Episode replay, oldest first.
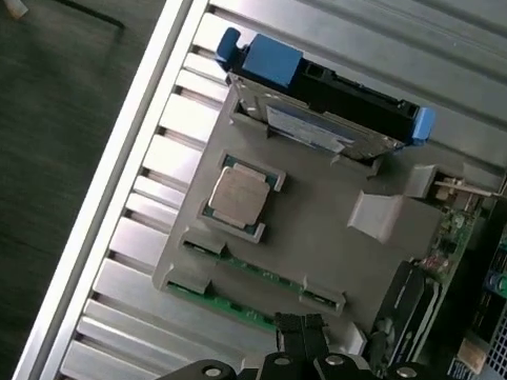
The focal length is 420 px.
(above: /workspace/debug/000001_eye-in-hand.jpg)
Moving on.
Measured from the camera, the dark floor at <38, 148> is 127 cm away.
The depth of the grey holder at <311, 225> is 36 cm.
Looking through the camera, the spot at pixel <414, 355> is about 29 cm away.
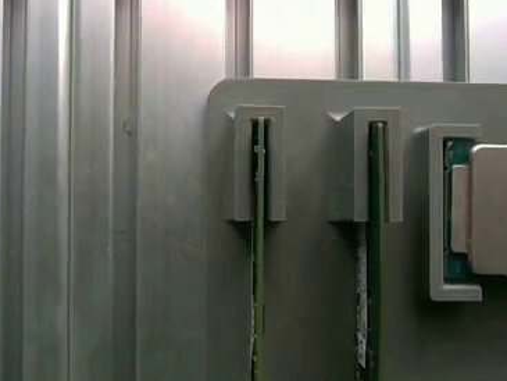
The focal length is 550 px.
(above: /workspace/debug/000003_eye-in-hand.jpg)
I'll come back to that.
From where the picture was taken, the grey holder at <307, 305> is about 19 cm away.
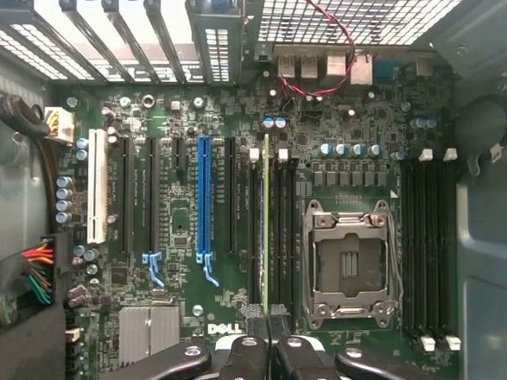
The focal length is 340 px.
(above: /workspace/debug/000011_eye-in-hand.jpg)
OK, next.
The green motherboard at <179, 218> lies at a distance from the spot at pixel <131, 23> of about 15 cm.
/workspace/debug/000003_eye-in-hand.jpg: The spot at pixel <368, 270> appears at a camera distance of 17 cm.
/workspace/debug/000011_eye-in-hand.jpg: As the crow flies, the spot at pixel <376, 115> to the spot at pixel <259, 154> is 10 cm.
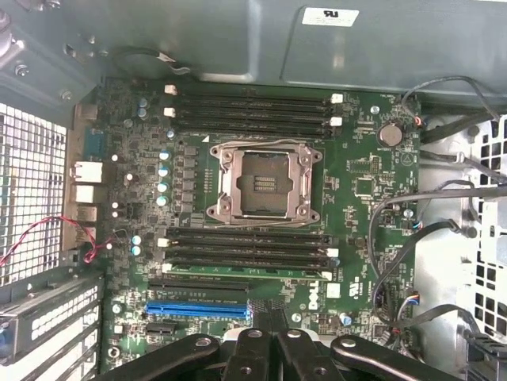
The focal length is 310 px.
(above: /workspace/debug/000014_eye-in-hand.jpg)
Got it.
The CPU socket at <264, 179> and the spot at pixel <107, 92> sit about 17 cm from each other.
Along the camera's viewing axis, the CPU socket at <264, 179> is 29 cm out.
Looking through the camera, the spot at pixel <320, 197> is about 29 cm away.
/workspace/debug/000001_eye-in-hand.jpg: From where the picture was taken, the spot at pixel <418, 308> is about 28 cm away.
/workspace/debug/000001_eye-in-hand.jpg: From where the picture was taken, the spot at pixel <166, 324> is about 38 cm away.
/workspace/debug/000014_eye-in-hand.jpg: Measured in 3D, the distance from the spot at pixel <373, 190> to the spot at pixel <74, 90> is 26 cm.
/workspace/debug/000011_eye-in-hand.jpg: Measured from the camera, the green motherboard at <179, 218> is 27 cm away.
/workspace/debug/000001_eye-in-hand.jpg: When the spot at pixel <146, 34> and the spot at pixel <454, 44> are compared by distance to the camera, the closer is the spot at pixel <454, 44>.
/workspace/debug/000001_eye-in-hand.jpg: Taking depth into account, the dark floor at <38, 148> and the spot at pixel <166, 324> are 108 cm apart.
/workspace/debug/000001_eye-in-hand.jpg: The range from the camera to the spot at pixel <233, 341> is 37 cm.
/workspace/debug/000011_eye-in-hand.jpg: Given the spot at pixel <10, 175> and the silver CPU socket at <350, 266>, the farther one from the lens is the silver CPU socket at <350, 266>.
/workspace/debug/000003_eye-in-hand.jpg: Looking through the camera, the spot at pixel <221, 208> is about 19 cm away.
